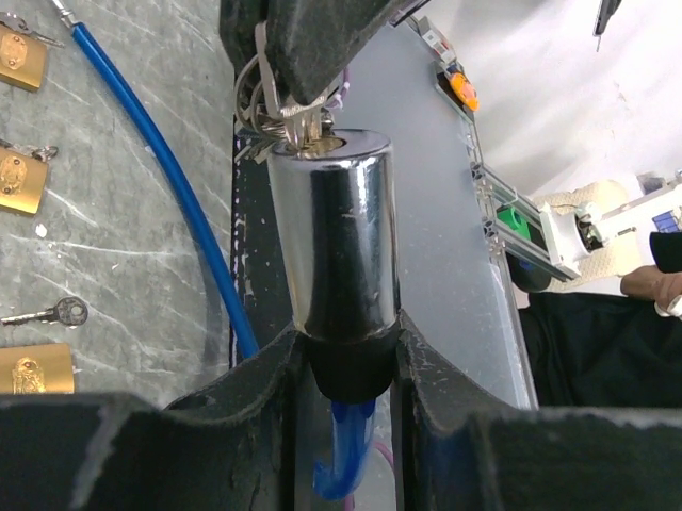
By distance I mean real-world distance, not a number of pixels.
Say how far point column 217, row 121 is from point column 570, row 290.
Around 0.985 metres, point to point.
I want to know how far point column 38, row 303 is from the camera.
About 0.285 metres.
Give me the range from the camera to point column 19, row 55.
Roughly 0.314 metres from the viewpoint.
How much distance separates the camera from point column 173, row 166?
Looks like 0.376 metres.
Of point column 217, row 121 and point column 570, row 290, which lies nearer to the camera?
Looks like point column 217, row 121.
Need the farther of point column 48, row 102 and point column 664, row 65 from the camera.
Point column 664, row 65 is more distant.
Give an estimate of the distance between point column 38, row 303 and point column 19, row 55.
approx 0.163 metres
